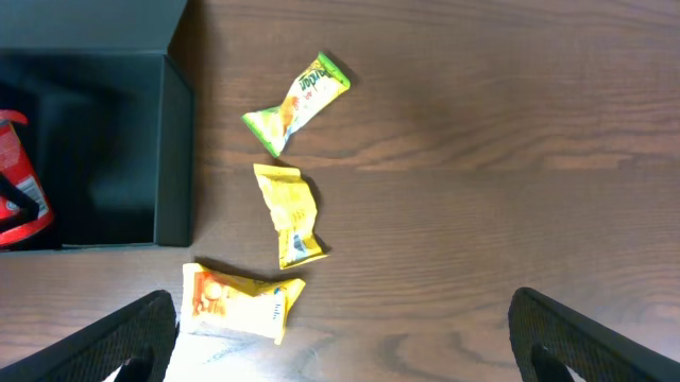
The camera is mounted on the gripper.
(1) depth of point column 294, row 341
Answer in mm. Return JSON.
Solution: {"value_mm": 359}
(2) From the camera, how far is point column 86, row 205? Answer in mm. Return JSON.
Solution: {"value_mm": 364}
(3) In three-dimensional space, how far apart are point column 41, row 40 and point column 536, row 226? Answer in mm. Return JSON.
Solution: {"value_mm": 547}
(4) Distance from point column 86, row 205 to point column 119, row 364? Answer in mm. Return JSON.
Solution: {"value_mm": 363}
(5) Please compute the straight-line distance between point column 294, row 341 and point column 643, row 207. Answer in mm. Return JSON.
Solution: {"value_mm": 439}
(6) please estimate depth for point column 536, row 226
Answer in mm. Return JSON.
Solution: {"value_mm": 399}
